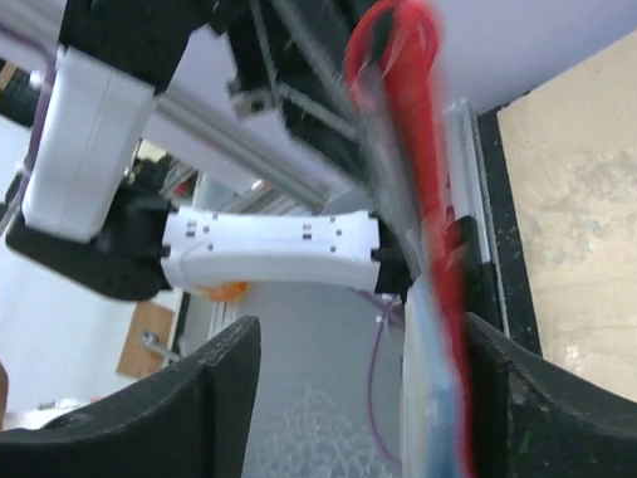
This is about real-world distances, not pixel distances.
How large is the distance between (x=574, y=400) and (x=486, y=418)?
0.113ft

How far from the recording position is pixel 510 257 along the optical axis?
529 mm

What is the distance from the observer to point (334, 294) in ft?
2.37

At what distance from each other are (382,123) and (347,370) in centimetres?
52.5

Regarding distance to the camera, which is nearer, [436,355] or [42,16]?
[436,355]

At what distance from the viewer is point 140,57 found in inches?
11.18

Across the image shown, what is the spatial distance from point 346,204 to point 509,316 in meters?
0.37

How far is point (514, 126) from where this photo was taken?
60.5cm

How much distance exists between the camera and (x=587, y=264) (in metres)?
0.46

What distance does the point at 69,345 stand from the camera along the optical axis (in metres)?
2.56

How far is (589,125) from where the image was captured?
52.1cm

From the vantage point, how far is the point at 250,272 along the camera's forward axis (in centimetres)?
46.0

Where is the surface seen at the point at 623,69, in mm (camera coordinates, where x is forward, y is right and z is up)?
(520, 334, 185)

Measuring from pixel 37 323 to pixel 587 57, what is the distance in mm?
2631

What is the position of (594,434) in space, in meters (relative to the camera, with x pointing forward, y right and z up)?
(0.057, 0.035, -0.024)

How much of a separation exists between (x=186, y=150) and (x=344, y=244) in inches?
16.49

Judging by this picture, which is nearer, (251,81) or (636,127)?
(251,81)

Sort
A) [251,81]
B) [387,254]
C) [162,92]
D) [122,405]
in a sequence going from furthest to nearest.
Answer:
[387,254], [162,92], [251,81], [122,405]

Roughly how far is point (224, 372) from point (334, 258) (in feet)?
1.10

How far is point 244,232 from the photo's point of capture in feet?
1.51

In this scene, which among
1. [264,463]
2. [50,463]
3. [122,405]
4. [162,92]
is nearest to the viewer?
[50,463]

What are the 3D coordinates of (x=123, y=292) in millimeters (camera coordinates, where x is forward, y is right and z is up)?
(456, -174, -49)

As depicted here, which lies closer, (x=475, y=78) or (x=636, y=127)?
(x=636, y=127)
